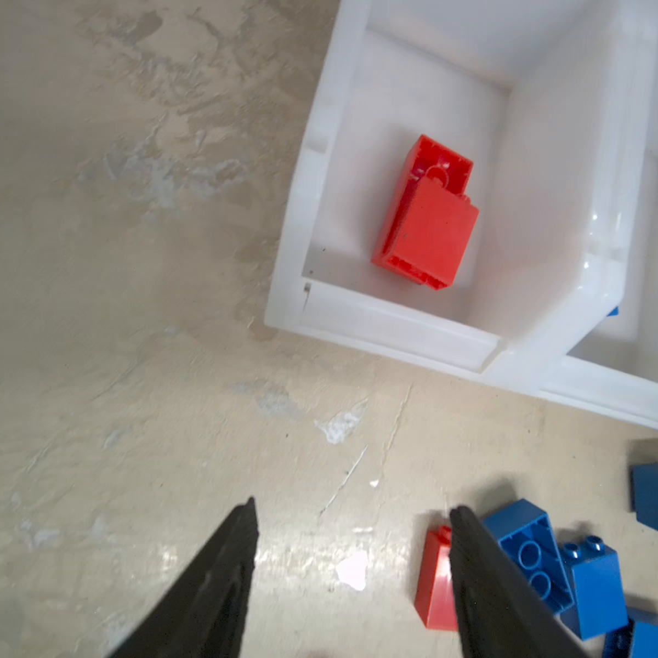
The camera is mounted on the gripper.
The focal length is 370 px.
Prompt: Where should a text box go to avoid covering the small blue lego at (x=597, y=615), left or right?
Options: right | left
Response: left

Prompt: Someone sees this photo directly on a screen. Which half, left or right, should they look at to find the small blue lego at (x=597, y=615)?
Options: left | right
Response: right

